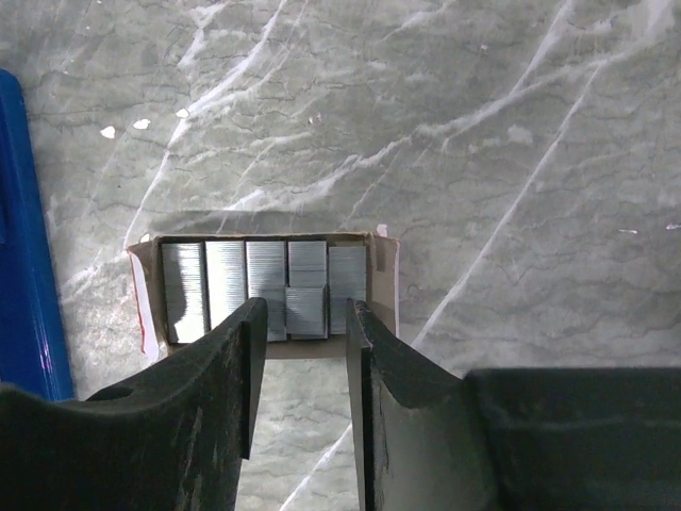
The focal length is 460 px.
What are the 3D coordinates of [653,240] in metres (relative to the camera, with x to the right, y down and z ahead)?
(0.111, -0.005, 0.167)

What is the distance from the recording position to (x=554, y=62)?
0.149m

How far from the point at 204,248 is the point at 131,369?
5.5 cm

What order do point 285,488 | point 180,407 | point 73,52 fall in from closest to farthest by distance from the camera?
1. point 180,407
2. point 73,52
3. point 285,488

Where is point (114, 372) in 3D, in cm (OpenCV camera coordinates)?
(-8.1, 4.2, 16.2)

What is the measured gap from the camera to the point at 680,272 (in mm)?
171

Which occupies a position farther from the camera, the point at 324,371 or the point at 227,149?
the point at 324,371

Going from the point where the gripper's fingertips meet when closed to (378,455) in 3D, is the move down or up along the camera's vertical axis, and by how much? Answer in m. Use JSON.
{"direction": "down", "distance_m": 0.020}

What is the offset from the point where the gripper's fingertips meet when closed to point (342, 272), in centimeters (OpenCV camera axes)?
(1.2, -1.3, 0.5)

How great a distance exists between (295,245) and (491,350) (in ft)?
0.272

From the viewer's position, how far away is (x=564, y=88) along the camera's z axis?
5.95 inches

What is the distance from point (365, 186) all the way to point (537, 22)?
7.4cm

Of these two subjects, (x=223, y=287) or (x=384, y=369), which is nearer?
(x=384, y=369)

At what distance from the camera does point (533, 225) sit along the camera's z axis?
16.1cm

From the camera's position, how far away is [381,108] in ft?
0.484

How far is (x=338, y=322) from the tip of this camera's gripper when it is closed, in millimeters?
14

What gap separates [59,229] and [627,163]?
0.192 metres

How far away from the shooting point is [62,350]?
156 mm

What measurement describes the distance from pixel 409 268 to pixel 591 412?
128mm

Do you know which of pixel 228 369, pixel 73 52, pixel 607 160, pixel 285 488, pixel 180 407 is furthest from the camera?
pixel 285 488

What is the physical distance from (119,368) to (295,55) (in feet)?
0.402

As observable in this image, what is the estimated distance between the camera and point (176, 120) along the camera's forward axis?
0.143 metres

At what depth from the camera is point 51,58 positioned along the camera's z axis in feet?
0.445

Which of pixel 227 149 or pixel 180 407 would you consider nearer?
pixel 180 407

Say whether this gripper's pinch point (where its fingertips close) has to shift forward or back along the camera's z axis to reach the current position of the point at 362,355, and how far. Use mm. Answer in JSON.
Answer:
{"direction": "back", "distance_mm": 41}

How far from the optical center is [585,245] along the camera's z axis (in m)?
0.165

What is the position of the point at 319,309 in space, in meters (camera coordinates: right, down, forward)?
(-0.007, 0.018, 0.153)
